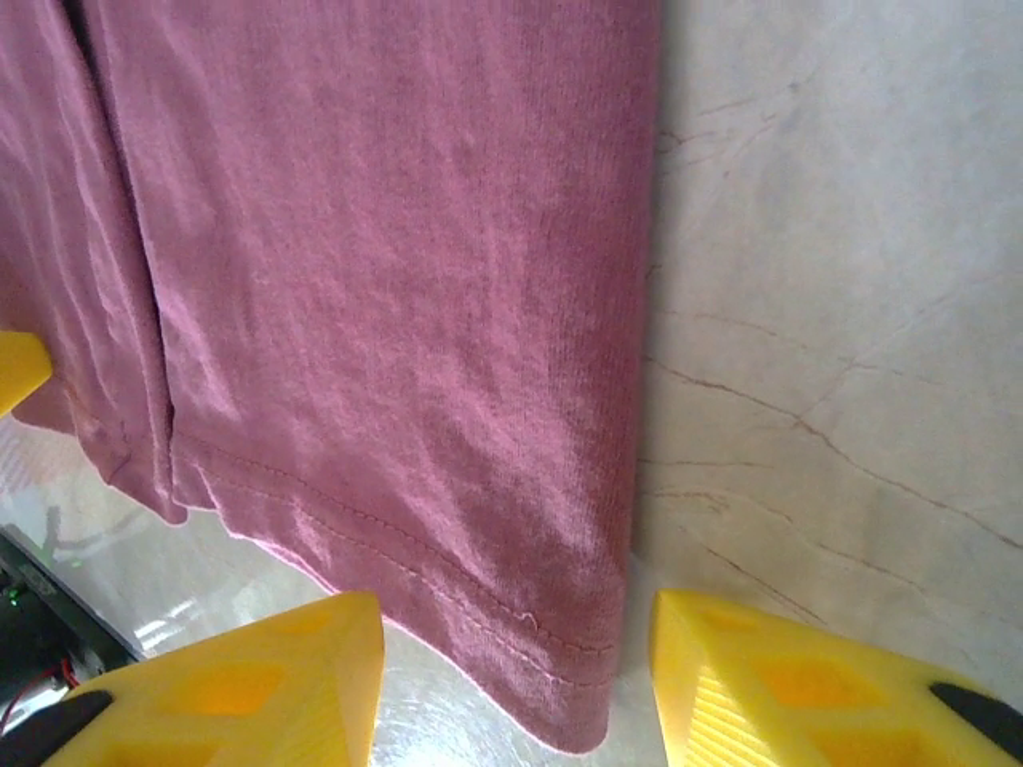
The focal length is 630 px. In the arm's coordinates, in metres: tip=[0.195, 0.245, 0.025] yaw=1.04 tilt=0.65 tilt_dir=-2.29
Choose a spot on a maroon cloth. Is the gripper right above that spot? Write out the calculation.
Maroon cloth: pixel (325, 243)
Spot straight below the gripper: (548, 590)
Gap right in the picture ≈ -0.046 m
Gap up in the picture ≈ 0.052 m
Picture right, in the arm's axes = (cos(yaw), sin(yaw)) = (cos(1.04), sin(1.04)) = (0.506, 0.862)
Picture up, in the arm's axes = (-sin(yaw), cos(yaw)) = (-0.862, 0.506)
Move = gap right × picture right + gap up × picture up = -0.046 × (0.506, 0.862) + 0.052 × (-0.862, 0.506) = (-0.068, -0.013) m
Target = tip + move = (0.195, 0.245) + (-0.068, -0.013) = (0.127, 0.232) m
Distance to move = √((-0.068)² + (-0.013)²) = 0.069 m
Lined up (within 0.02 m)? 0.069 ≥ 0.02, so no
